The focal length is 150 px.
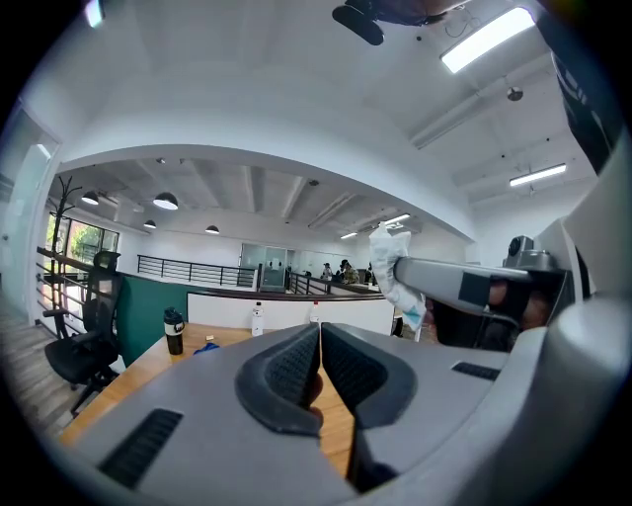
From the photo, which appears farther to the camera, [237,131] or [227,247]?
[227,247]

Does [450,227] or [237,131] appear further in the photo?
[450,227]

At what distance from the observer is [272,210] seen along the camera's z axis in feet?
18.183

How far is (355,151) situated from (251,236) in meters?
5.033

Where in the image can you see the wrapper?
(388, 249)

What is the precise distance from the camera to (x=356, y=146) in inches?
58.60

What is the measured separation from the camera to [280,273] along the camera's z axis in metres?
6.040

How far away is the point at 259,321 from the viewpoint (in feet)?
2.754

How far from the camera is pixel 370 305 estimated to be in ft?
4.136

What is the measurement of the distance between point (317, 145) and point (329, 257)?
16.545ft

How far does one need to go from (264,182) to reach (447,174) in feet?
15.227

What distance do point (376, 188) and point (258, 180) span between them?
3.632 metres

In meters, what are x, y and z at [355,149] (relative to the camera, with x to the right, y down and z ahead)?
(0.430, -1.169, 1.470)

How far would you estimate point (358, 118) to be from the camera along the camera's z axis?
5.143ft

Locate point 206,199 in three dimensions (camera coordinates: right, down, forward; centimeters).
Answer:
(-405.8, -196.9, 458.8)

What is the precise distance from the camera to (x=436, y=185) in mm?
2099

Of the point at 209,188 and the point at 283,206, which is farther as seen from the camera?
the point at 283,206

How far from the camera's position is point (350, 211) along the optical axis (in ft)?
16.094
